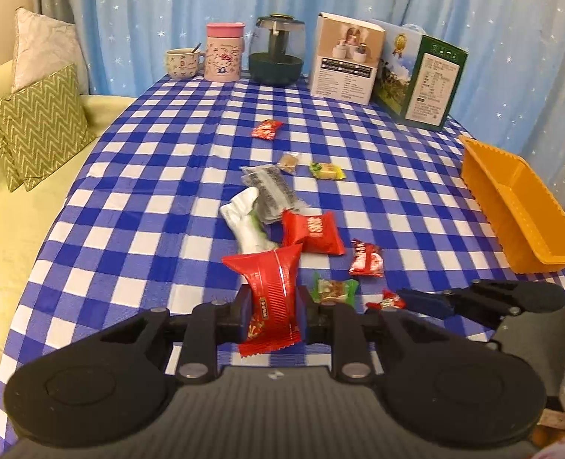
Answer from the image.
What's the spatial distance between the red snack packet at (270, 293) and pixel (432, 178)?
Estimated: 14.4 inches.
how far away is pixel (119, 348) from the camera in this shot
Depth: 2.4 inches.
Less than 20 inches between the lens and pixel (247, 224)? Reply YES or NO.
YES
Checking: how far is pixel (366, 75) from my camera right now?
19.9 inches, roughly.
How much more remote from the camera is pixel (65, 130) than pixel (138, 177)?
Depth difference is 17.9 inches.
Is pixel (432, 178) in excess of 7.5 inches from the lens? Reply YES or NO.
YES
